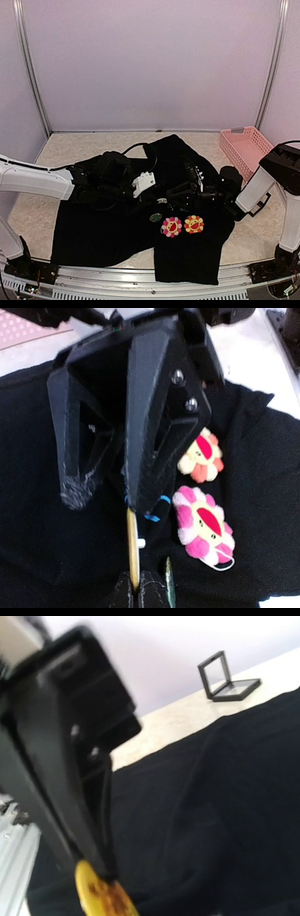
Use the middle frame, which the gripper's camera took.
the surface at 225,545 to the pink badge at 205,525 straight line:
2.4 centimetres
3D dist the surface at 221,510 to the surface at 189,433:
10.6 centimetres
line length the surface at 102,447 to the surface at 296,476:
20.5 centimetres
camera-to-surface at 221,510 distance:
20.2 centimetres
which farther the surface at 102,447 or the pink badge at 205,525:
The pink badge at 205,525
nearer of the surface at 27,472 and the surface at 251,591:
The surface at 251,591
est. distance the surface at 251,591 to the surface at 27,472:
25.5 centimetres
